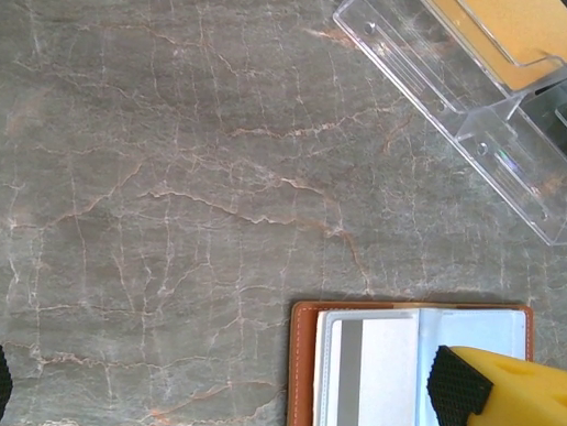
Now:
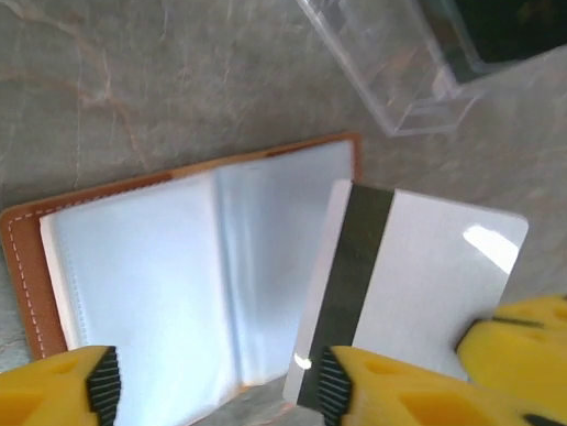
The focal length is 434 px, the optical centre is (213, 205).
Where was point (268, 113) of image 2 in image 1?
[445, 234]
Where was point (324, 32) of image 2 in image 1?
[484, 172]
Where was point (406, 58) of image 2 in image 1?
[556, 182]
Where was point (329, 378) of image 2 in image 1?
on the gripper
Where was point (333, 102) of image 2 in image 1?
[495, 222]
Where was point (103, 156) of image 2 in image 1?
[338, 267]
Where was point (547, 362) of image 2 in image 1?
out of view
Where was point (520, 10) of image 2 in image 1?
out of view
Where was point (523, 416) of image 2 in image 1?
on the gripper
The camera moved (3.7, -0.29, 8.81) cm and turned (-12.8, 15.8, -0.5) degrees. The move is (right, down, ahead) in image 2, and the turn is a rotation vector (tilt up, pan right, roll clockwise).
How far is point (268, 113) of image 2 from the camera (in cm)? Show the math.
In image 1: (445, 234)
Lens distortion: small
Without the rotation = (445, 234) rotated by (12.8, -15.8, 0.5) degrees = (309, 139)
Disparity in x = 309 - 268 = 41 px
Pixels from centre = 309 - 213 = 96 px
Depth = (focal length * move right - pixels from centre * move ahead) / disparity = (434 * 3.7 - 96 * 8.81) / 41 = (1605.8 - 845.76) / 41 = 760.04 / 41 = 18.5 cm
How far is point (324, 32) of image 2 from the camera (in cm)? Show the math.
In image 1: (484, 172)
Lens distortion: small
Without the rotation = (484, 172) rotated by (12.8, -15.8, 0.5) degrees = (346, 82)
Disparity in y = 82 - 32 = 50 px
Pixels from centre = 82 - 205 = -123 px
Depth = (focal length * move down - pixels from centre * move ahead) / disparity = (434 * (-0.29) - (-123) * 8.81) / 50 = (-125.86 - (-1083.63)) / 50 = 957.77 / 50 = 19.2 cm
